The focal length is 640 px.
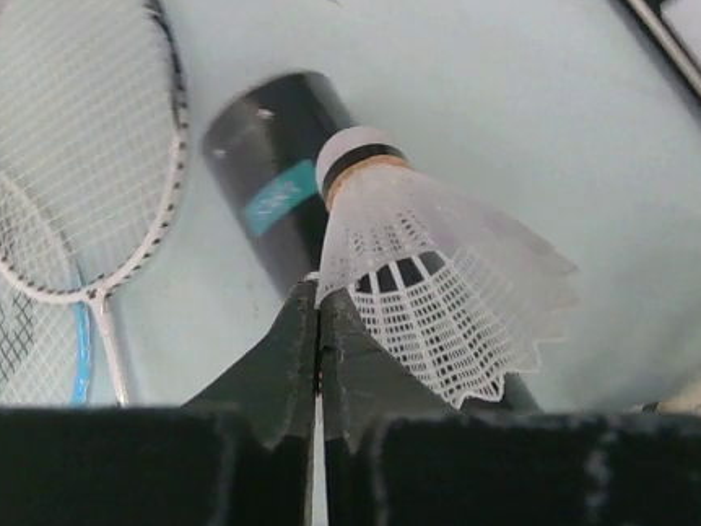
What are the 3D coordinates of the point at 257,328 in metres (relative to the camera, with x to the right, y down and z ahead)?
(-0.047, 0.033, 0.324)

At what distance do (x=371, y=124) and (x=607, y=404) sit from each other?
15.1cm

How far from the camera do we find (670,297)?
0.773 ft

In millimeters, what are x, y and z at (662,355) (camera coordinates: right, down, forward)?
(115, 34, 238)

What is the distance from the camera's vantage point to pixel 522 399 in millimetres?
243

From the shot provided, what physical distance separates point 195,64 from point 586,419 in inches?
13.10

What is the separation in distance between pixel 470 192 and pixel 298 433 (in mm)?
213

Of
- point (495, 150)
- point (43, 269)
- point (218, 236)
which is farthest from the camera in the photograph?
point (43, 269)

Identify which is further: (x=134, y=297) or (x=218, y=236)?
(x=134, y=297)

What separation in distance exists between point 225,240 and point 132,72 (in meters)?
0.117

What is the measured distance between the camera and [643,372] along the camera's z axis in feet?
0.794

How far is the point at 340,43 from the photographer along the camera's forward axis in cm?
29.1

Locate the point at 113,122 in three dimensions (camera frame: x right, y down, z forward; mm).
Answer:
(-140, -82, 363)

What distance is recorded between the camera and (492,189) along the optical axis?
0.865 ft

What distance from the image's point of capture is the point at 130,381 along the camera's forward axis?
36.9 cm

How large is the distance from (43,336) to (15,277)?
0.041 meters

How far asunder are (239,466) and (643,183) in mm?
232

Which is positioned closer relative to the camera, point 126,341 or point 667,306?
point 667,306

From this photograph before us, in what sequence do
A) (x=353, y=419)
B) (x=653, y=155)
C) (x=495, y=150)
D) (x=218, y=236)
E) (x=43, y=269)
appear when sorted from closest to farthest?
(x=353, y=419)
(x=653, y=155)
(x=495, y=150)
(x=218, y=236)
(x=43, y=269)

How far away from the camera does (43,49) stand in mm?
388

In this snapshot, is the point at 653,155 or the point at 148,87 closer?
the point at 653,155

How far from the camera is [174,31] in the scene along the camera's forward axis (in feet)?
1.109

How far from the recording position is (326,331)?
0.372 feet
